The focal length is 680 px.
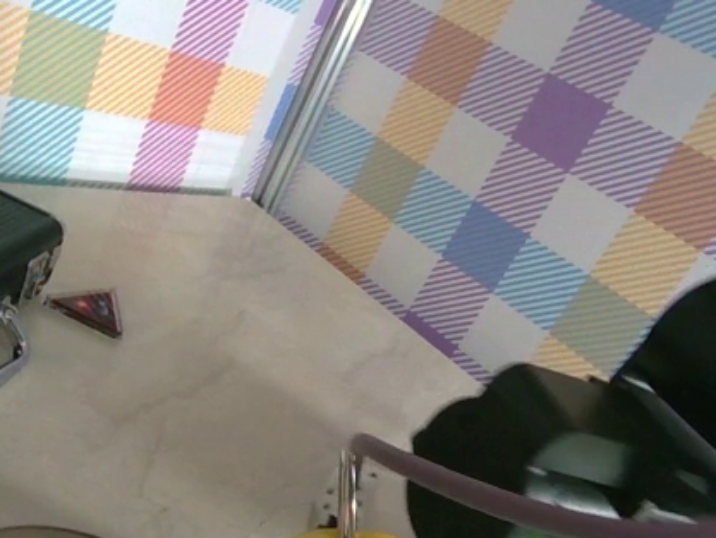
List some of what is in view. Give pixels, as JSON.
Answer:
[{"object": "keyring", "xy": [344, 502]}]

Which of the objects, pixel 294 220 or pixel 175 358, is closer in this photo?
pixel 175 358

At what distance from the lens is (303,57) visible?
975 mm

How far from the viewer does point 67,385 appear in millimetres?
461

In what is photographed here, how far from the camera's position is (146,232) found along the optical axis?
28.87 inches

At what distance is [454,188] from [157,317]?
46.3cm

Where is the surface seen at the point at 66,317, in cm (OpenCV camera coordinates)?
(-23.4, 3.9, 53.1)

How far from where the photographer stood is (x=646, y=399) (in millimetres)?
258

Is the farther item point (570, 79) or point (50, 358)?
point (570, 79)

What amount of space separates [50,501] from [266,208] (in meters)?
0.72

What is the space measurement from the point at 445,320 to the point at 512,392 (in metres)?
0.71

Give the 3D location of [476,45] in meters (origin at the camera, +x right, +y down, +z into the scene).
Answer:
(0.151, -0.284, 0.887)

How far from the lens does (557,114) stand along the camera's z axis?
83.4 cm

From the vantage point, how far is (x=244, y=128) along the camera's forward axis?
961 mm

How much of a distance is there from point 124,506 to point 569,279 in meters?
0.60

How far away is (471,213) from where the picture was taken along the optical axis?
89.8cm

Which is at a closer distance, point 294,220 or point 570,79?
point 570,79

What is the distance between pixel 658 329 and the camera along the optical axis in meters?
0.27
